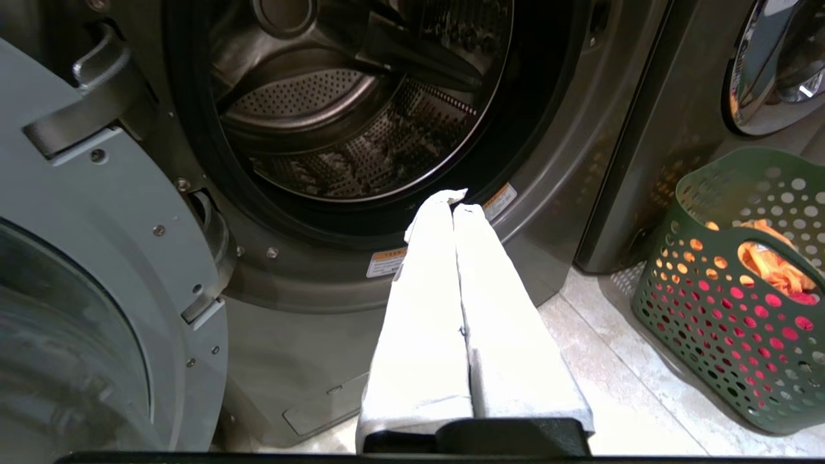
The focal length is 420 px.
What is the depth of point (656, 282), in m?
0.754
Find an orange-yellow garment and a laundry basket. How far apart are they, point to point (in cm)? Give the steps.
Orange-yellow garment: at (760, 258), depth ≈ 57.7 cm
Laundry basket: at (746, 336), depth ≈ 61.5 cm
Difference across the image ≈ 11.8 cm
Depth difference = 61.5 - 57.7 = 3.8 cm
Total distance = √(difference across the image² + depth difference²) = √(11.8² + 3.8²) = 12.4 cm
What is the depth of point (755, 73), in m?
0.598
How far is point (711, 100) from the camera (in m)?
0.615
